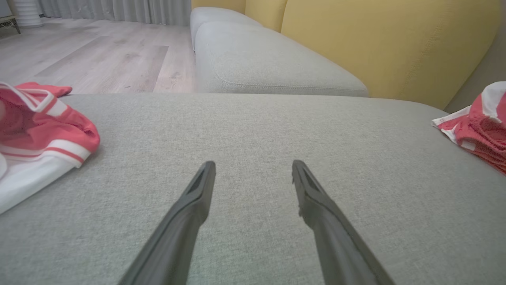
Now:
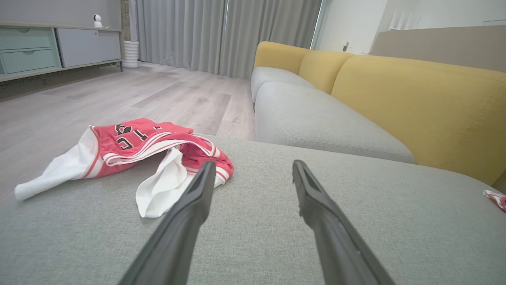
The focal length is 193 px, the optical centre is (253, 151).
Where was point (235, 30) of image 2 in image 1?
out of view
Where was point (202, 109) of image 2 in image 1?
[131, 68]
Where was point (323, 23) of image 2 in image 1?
out of view
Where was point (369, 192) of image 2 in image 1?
[319, 139]
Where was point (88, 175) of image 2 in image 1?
out of view
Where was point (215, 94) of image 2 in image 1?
[147, 46]
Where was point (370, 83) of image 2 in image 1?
[320, 12]
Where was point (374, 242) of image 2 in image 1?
hidden
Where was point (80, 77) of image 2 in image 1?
out of view
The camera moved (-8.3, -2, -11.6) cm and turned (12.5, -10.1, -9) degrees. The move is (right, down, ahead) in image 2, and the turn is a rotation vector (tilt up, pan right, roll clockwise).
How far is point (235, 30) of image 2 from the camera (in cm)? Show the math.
Same point in image 1: out of view, so can't triangulate
Depth ≈ 327.2 cm
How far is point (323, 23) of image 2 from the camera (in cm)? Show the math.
Same point in image 1: out of view, so can't triangulate
Depth ≈ 289.8 cm
